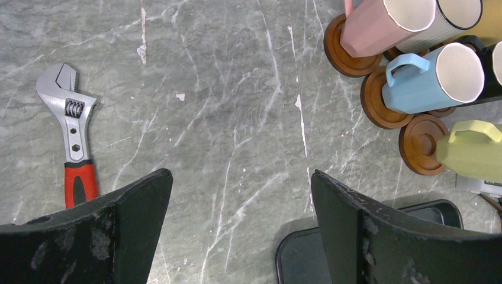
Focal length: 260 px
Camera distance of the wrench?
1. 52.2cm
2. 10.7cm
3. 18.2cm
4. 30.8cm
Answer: 4.
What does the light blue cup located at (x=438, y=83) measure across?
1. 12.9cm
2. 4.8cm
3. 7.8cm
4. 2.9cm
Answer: 3.
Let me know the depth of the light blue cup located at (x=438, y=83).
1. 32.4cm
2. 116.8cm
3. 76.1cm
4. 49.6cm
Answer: 1.
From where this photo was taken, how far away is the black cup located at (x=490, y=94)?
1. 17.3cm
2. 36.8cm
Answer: 2.
